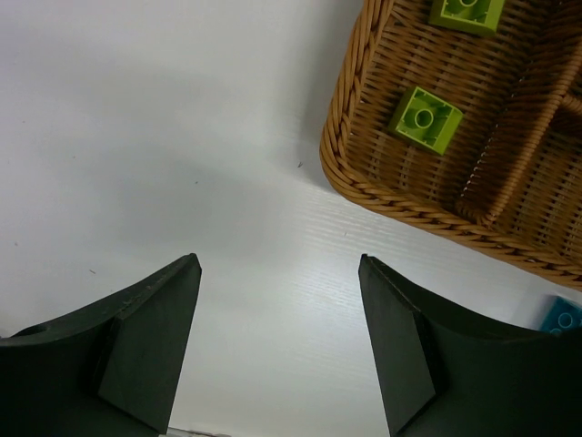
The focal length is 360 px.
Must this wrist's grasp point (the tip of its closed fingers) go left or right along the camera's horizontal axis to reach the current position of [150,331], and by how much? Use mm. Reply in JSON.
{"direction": "left", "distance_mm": 34}

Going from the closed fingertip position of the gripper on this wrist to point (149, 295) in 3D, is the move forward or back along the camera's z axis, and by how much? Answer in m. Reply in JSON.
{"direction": "back", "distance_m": 0.050}

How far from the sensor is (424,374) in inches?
3.14

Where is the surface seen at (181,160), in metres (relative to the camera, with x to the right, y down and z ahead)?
(-0.086, -0.044, 0.270)

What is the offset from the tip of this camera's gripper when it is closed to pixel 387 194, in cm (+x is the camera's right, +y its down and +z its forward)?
(6.6, -3.4, 7.7)

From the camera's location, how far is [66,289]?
0.291m

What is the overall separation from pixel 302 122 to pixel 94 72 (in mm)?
153

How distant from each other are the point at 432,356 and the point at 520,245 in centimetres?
20.5

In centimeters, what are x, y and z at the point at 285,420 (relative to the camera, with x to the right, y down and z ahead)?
(-0.8, 19.0, 33.4)

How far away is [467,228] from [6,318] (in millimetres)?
368

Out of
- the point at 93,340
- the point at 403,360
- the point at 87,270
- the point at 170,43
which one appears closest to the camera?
the point at 93,340

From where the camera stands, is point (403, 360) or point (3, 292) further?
point (3, 292)

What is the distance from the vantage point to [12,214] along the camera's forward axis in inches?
10.78

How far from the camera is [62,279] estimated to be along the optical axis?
28.9 cm

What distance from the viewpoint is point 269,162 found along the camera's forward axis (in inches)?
10.79

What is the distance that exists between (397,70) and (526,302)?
233 mm

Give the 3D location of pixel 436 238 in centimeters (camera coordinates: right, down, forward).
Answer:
(11.9, 1.6, 29.7)

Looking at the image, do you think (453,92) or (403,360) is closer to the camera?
(403,360)

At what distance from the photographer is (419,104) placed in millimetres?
248

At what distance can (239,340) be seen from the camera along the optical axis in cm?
31.1

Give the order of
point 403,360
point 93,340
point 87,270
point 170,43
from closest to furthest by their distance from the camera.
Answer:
point 93,340, point 403,360, point 170,43, point 87,270

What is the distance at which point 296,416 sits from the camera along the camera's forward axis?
33.3 cm

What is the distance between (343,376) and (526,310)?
0.175 meters

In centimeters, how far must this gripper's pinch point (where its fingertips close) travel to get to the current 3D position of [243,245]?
14.4

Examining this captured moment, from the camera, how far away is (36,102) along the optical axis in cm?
25.5

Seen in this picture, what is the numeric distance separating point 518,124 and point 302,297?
0.205 meters

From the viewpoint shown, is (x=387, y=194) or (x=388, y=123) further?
(x=388, y=123)
